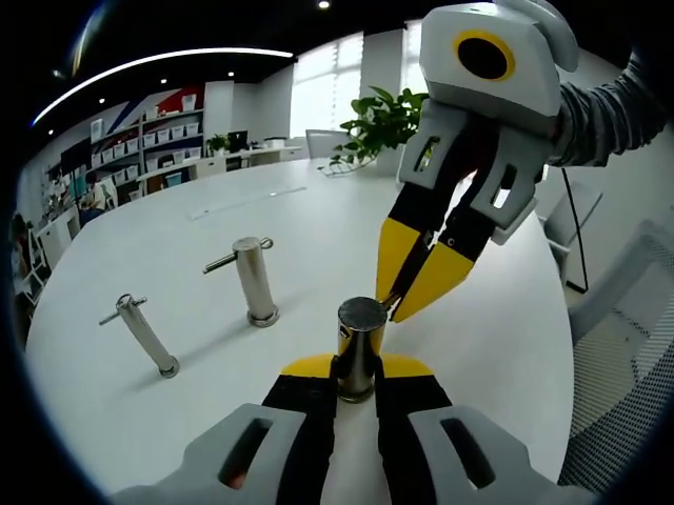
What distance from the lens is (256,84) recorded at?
3960mm

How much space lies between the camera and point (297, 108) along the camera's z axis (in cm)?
348.7

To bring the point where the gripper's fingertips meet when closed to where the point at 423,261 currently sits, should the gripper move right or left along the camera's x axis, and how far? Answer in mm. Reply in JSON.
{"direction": "right", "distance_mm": 32}

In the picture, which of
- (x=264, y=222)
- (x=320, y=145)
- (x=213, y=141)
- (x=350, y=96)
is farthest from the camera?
(x=350, y=96)

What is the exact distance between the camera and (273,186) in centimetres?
56.0

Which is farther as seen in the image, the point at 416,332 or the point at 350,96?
the point at 350,96

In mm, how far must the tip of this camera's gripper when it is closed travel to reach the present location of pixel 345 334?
43

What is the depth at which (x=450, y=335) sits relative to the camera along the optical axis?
155mm

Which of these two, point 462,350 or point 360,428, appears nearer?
point 360,428

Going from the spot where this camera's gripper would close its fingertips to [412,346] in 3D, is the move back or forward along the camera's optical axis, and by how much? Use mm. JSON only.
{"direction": "forward", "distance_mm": 31}

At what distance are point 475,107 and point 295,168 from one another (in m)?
0.880

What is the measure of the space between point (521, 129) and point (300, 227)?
29.3 centimetres

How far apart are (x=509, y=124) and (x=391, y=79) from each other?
9.832 ft

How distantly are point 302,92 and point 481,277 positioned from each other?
447.2 centimetres

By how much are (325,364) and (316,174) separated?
74.6cm

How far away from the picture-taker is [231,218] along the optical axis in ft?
1.133

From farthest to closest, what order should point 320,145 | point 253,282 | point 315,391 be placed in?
point 320,145 > point 253,282 > point 315,391

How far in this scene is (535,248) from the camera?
1.043 ft

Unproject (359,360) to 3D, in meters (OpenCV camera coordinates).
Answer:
(0.004, 0.045, 0.090)

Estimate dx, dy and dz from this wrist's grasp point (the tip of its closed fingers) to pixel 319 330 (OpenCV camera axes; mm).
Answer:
(-27, -5, 41)

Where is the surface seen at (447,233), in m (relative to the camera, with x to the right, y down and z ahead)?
(0.046, -0.012, 0.099)

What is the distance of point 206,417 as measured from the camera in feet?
0.273

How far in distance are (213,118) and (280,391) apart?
5.630m

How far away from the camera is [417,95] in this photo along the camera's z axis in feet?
2.045

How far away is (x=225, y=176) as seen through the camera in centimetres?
77.3

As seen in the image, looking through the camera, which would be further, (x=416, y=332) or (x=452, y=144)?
(x=416, y=332)

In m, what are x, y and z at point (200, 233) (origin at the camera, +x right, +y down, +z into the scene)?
(-0.238, -0.039, 0.292)
